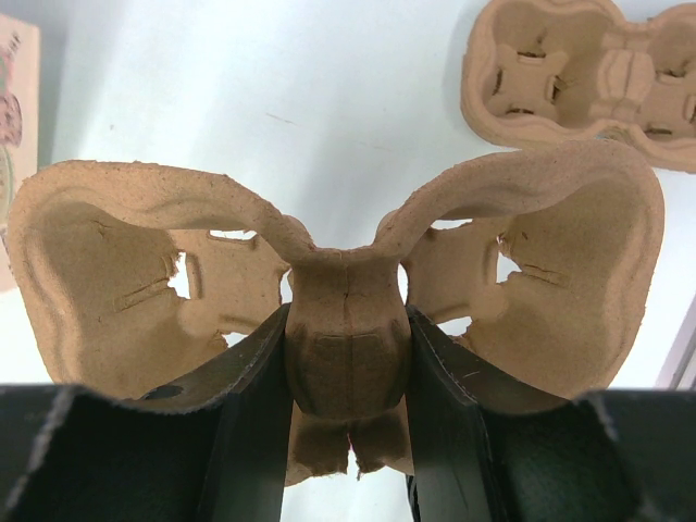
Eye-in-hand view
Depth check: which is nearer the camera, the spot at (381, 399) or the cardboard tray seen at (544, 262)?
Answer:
the spot at (381, 399)
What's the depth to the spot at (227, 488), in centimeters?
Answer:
6.5 cm
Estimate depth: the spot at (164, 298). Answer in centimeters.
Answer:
16.5 cm
